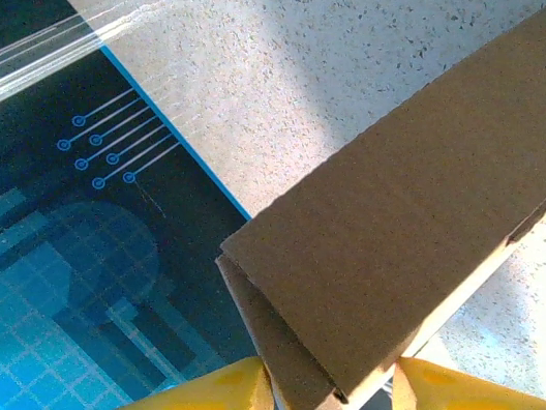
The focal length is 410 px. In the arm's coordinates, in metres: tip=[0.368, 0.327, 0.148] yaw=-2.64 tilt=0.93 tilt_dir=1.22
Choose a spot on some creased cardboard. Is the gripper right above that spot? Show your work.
Creased cardboard: pixel (345, 274)
Spot straight below the gripper: (334, 378)
Gap right in the picture ≈ -0.011 m, after correcting for the viewing angle (in raw pixels, the point is right of the landing spot)
Gap up in the picture ≈ 0.019 m
Picture right, in the arm's axes = (cos(yaw), sin(yaw)) = (cos(-2.64), sin(-2.64)) = (-0.877, -0.481)
Picture up, in the arm's axes = (-sin(yaw), cos(yaw)) = (0.481, -0.877)
Move = gap right · picture right + gap up · picture up = -0.011 · (-0.877, -0.481) + 0.019 · (0.481, -0.877) = (0.019, -0.011) m
Target = tip + move = (0.368, 0.327) + (0.019, -0.011) = (0.387, 0.316) m
Distance to move = √(0.019² + (-0.011)²) = 0.022 m
Lined up (within 0.02 m)? 0.022 ≥ 0.02, so no
